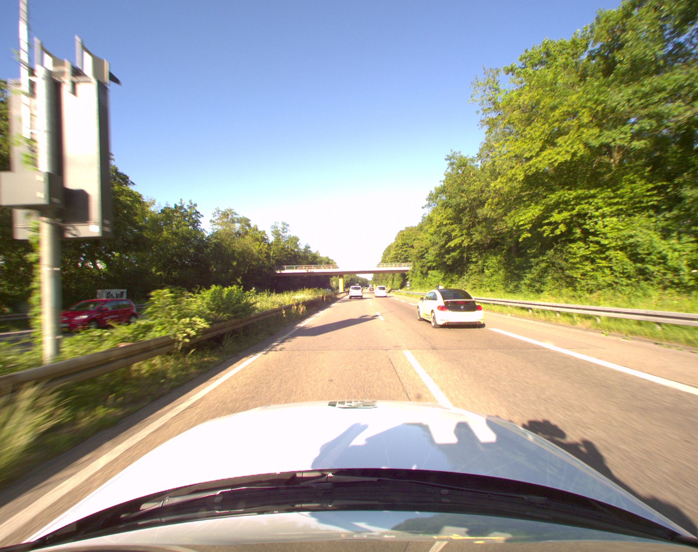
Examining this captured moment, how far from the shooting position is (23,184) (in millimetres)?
4081

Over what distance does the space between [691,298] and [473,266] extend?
763 inches

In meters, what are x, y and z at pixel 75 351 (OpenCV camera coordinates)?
(-3.85, 1.05, 4.15)

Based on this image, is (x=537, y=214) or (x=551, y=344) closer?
(x=551, y=344)

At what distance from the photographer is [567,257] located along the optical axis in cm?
1627

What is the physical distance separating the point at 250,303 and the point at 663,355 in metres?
10.00

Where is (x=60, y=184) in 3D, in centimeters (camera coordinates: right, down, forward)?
(-412, -129, 430)

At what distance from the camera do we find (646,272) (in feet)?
41.6

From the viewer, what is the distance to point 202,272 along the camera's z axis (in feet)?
128

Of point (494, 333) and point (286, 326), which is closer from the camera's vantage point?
point (494, 333)

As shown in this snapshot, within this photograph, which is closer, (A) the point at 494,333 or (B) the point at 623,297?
(A) the point at 494,333

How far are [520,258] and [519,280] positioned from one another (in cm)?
205

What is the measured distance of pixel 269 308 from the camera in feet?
38.3

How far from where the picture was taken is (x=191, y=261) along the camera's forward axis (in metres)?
33.6

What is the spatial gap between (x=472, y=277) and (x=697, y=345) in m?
24.3

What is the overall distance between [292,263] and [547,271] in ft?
222

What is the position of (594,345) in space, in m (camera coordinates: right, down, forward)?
(6.10, 1.72, 7.38)

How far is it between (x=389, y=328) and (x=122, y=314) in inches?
542

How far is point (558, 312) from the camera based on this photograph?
12.3 metres

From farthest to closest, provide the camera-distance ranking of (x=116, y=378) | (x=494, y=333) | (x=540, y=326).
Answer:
1. (x=540, y=326)
2. (x=494, y=333)
3. (x=116, y=378)

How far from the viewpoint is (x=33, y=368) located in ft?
9.96

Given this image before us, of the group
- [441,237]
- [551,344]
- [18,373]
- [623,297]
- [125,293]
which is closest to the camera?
[18,373]

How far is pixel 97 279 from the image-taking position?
2389cm
